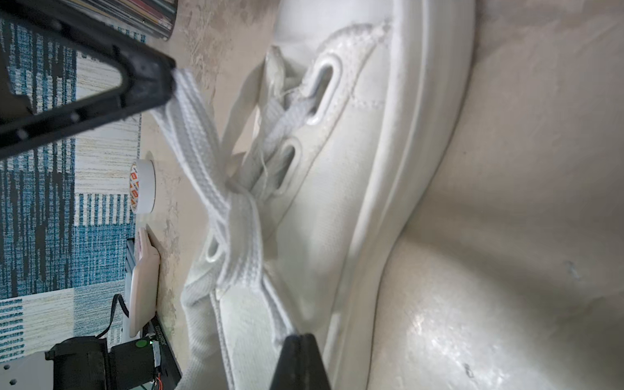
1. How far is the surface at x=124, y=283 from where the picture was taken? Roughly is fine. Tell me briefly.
68 cm.
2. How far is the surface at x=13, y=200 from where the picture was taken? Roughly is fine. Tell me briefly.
50 cm.
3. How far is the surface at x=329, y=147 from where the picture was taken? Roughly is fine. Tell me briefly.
10 cm.
